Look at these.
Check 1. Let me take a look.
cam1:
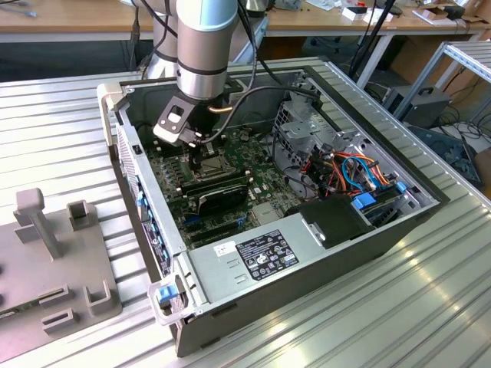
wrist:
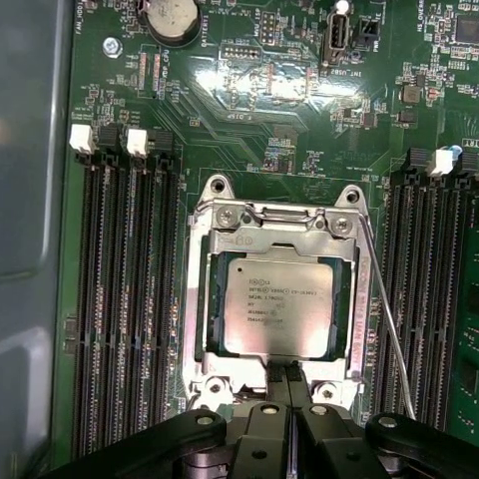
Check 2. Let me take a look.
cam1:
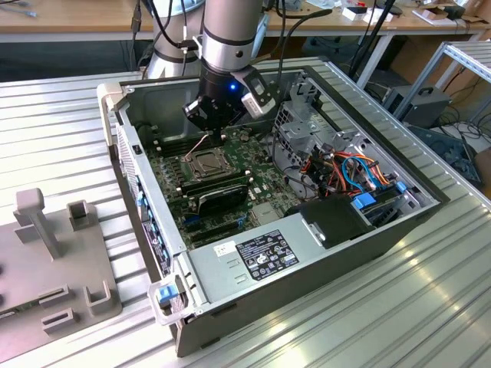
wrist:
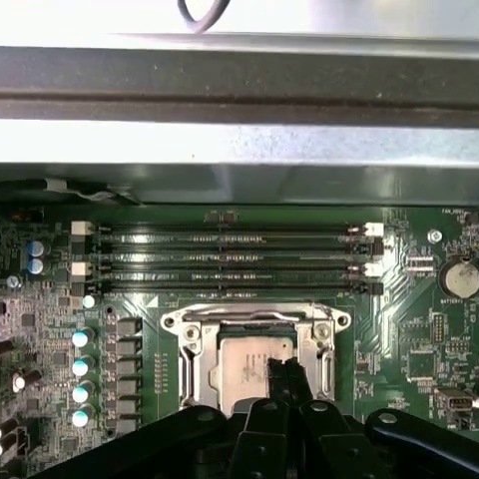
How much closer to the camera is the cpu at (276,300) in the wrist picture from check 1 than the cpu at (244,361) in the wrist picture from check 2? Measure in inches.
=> 2.0 inches
